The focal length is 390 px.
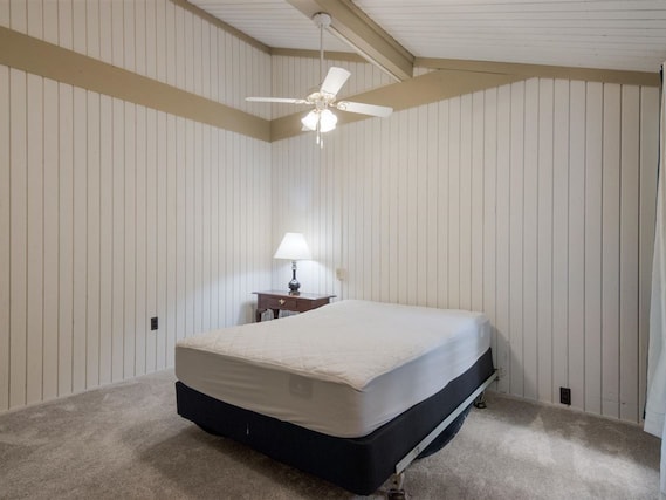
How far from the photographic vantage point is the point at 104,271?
3166mm

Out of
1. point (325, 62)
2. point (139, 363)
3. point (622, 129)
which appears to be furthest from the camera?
point (325, 62)

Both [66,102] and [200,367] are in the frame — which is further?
[66,102]

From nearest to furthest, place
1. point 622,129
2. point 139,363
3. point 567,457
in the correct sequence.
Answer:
1. point 567,457
2. point 622,129
3. point 139,363

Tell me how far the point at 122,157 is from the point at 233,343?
209cm

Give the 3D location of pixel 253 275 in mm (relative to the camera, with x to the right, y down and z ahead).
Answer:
(-914, 295, 4503)

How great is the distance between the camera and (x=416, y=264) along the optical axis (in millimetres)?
3513

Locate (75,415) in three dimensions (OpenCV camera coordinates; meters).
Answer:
(-1.73, 1.11, 2.62)

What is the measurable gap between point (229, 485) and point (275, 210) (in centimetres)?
321

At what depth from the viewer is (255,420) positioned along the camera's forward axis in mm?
1955

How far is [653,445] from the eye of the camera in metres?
2.26

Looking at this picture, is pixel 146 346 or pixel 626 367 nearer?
pixel 626 367

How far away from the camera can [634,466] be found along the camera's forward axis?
2.06m

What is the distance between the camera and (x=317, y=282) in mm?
4240

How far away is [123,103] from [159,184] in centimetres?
71

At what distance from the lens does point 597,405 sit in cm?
266

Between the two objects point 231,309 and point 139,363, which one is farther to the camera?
point 231,309

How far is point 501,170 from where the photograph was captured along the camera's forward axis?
3.05 metres

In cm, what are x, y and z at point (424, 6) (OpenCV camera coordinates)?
(55, -147, 238)

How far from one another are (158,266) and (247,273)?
107 cm

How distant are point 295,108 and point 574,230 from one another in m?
3.03

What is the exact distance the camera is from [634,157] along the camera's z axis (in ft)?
8.31

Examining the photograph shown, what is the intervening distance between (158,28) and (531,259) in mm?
3684
